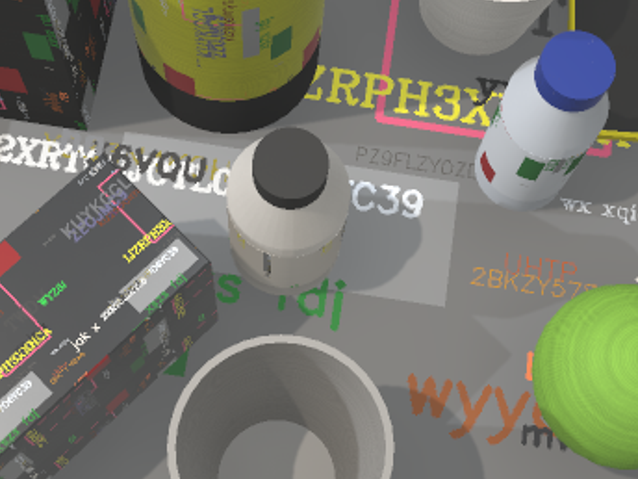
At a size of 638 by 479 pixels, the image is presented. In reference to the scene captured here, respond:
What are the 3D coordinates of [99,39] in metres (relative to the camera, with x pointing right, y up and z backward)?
(-0.104, 0.095, -0.604)

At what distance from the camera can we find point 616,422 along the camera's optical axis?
1.700ft

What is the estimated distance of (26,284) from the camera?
487 mm

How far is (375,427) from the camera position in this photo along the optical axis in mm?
481

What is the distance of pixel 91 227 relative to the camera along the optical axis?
49.5cm

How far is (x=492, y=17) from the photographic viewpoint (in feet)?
1.89

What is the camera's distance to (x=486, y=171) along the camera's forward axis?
594mm

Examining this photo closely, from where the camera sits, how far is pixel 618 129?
61.7 centimetres

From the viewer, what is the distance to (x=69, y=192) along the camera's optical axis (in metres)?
0.50

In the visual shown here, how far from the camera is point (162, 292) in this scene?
1.604ft
